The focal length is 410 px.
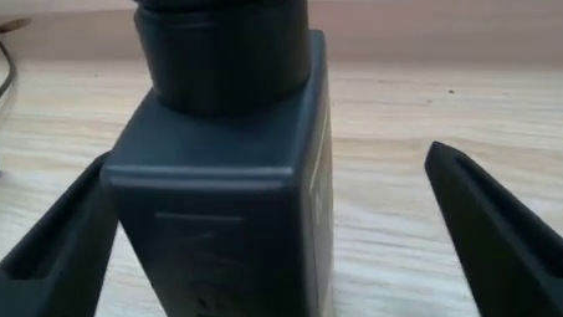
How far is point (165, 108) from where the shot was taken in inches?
2.85

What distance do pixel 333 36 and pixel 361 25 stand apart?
0.026 metres

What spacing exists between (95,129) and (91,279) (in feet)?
0.640

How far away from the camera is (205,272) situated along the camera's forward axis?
0.069 metres

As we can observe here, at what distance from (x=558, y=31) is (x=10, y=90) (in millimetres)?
412

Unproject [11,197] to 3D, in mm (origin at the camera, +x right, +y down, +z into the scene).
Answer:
(-152, 22, 216)

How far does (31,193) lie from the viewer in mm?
216

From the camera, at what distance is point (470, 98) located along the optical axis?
9.15 inches

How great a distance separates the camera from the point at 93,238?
91 millimetres

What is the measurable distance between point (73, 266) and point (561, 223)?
0.564ft

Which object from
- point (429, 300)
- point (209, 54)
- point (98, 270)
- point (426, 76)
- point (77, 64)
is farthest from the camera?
point (77, 64)

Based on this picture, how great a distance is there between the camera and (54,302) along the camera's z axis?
0.229 ft

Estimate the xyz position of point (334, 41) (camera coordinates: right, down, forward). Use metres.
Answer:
(0.038, -0.086, 0.308)

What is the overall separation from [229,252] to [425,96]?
0.663 feet

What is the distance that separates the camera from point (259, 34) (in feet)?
0.202

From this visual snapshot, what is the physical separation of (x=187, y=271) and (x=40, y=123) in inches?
10.34

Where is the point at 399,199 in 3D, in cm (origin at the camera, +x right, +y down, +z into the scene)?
(5.1, 1.8, 18.1)

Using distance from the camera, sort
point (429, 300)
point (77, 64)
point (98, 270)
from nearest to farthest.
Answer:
point (98, 270) < point (429, 300) < point (77, 64)

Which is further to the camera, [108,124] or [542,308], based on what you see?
[108,124]

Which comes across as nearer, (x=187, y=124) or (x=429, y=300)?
(x=187, y=124)

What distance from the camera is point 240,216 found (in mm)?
59

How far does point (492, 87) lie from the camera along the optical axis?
0.781ft

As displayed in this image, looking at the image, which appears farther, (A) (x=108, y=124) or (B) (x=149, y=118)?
(A) (x=108, y=124)
